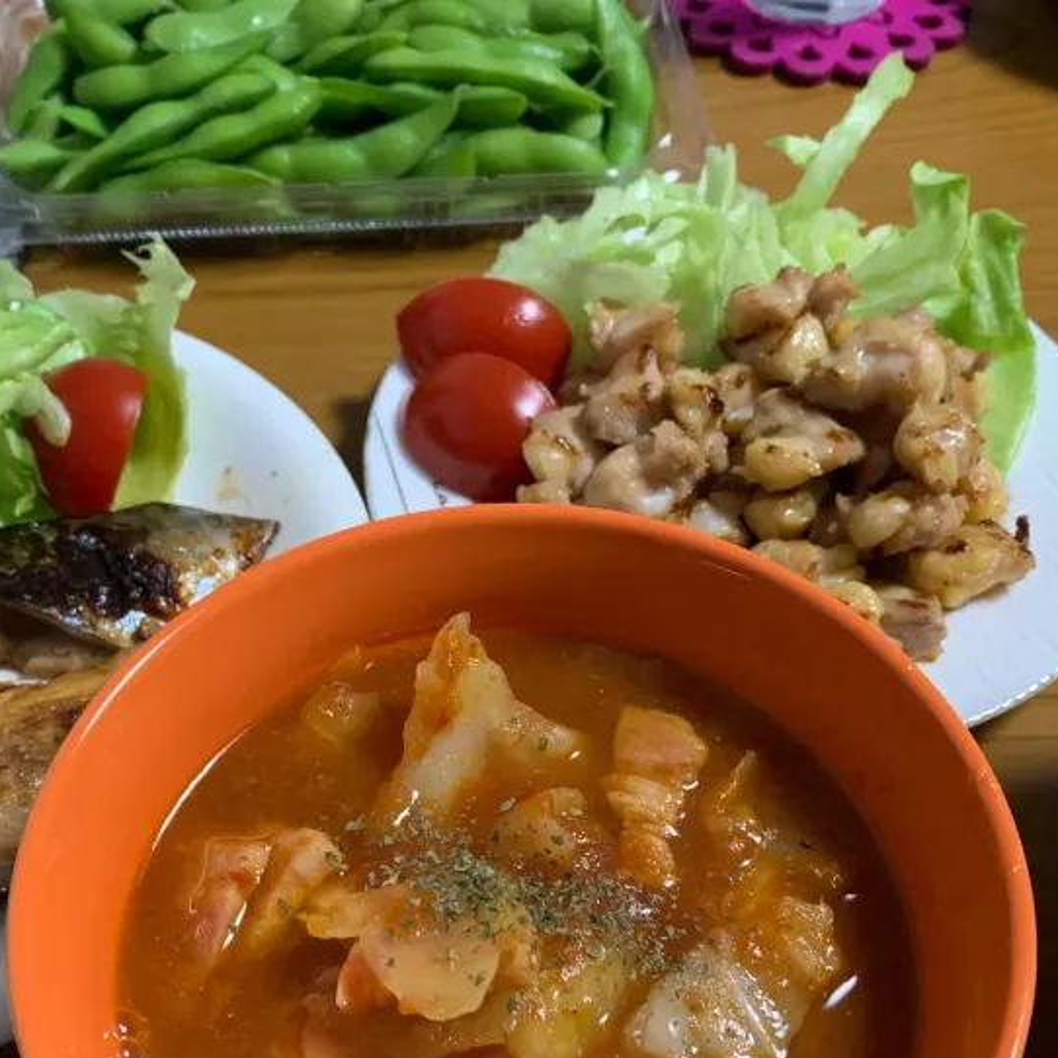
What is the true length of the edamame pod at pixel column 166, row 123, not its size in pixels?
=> 58 mm.
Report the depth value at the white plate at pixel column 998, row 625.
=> 328 mm.
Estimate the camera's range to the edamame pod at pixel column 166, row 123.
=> 427 mm.
